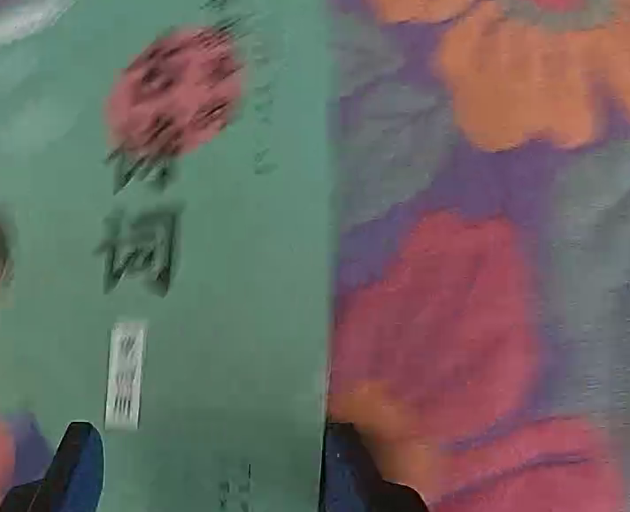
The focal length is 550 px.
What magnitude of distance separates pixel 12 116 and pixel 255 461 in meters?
0.155

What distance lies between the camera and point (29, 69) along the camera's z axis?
0.186 metres

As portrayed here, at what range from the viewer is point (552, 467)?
0.111 m

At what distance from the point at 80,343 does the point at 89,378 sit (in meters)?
0.011

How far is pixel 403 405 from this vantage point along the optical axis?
0.123m

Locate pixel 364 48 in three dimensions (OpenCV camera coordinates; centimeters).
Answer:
(1.6, -6.0, 15.0)

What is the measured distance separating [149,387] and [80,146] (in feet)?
0.278

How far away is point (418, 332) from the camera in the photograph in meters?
0.127

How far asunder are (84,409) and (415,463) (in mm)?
93

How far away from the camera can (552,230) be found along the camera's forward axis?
0.125 metres

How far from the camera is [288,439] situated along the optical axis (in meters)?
0.127

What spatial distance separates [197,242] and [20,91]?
0.352 ft

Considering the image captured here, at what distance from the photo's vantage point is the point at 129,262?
0.151m

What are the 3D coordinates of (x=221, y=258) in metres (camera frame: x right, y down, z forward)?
(-0.025, 0.001, 0.144)

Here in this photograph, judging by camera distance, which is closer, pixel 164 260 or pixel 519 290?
pixel 519 290

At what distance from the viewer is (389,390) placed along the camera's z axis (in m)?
0.125

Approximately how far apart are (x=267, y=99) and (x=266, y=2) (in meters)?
0.038

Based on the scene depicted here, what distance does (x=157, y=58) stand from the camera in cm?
16.8

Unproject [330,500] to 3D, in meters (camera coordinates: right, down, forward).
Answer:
(0.005, 0.051, 0.107)

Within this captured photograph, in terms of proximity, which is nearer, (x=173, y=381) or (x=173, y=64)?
(x=173, y=381)
